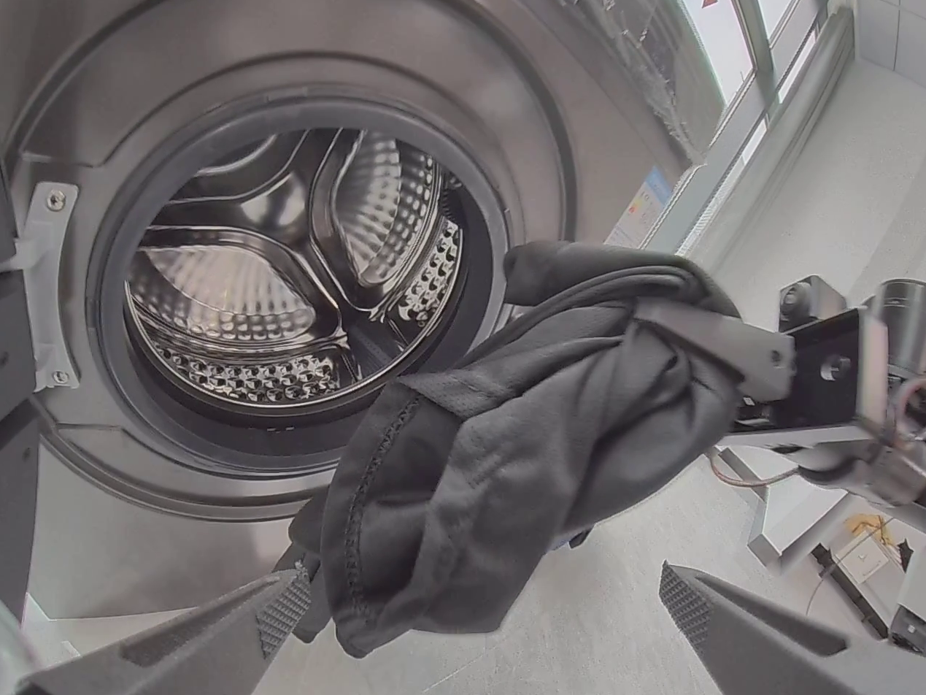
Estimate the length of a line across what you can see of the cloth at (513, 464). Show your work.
True span: about 8.5 cm
Opposite edges: (414, 374), (585, 530)
Apparent span = sqrt((585 - 414)^2 + (530 - 374)^2) = 231 px
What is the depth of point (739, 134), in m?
1.533
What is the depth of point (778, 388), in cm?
12.9
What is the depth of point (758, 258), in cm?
186.2
